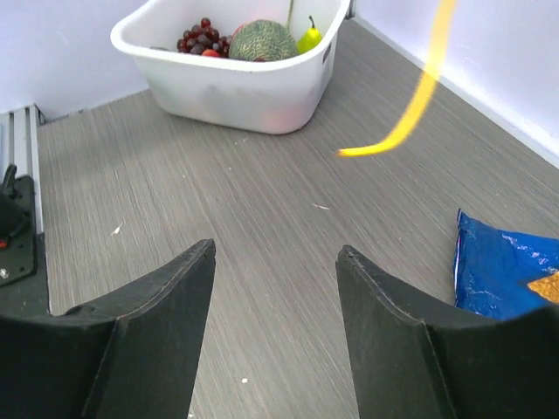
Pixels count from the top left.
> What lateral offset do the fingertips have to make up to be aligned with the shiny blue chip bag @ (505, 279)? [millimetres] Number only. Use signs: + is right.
+247
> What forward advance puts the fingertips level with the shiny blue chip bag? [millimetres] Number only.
97
